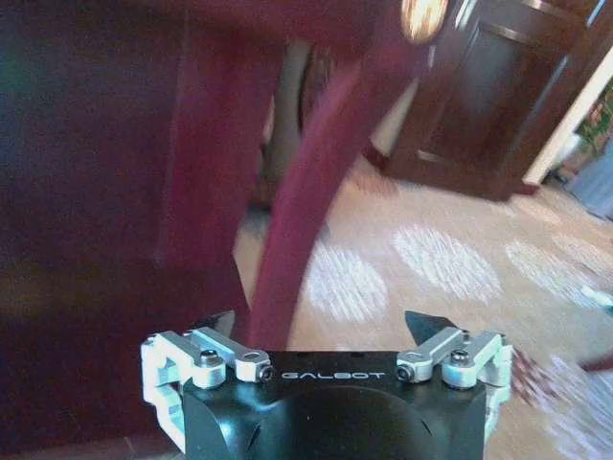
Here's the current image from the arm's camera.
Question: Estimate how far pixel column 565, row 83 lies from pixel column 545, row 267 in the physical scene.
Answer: 95.3 centimetres.

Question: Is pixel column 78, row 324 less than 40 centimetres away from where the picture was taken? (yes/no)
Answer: No.

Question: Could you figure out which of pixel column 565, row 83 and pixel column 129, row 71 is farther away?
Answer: Pixel column 565, row 83.

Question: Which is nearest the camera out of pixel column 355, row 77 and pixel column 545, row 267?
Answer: Pixel column 355, row 77.

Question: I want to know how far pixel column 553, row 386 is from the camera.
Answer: 103.9 centimetres.

